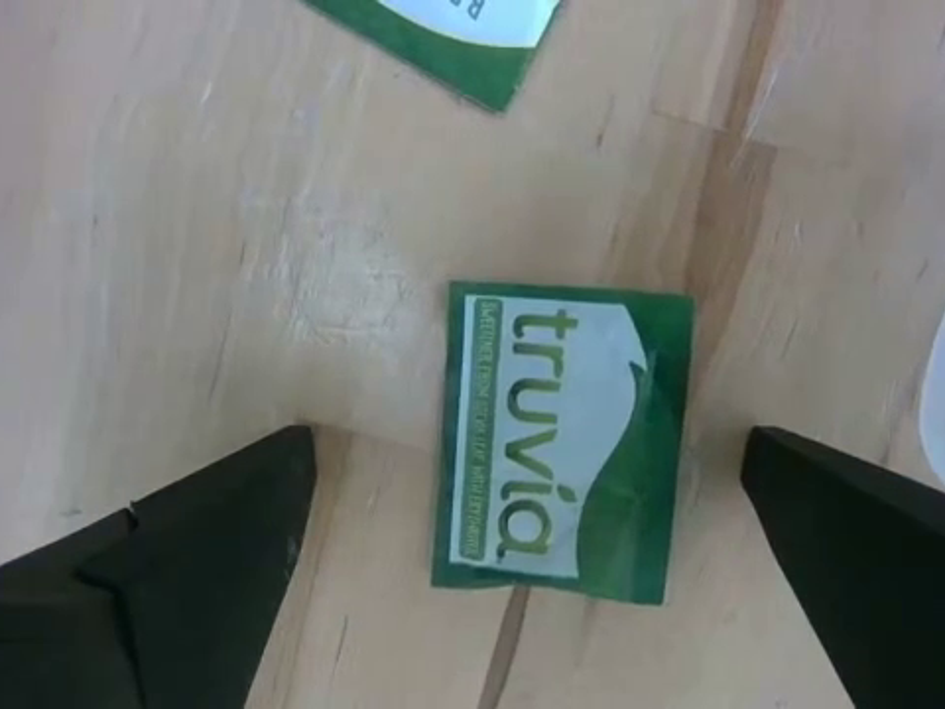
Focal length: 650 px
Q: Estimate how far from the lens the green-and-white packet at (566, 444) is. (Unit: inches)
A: It's roughly 4.2 in from the lens.
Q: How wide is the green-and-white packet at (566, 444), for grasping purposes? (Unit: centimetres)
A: That'd be about 4.0 cm.
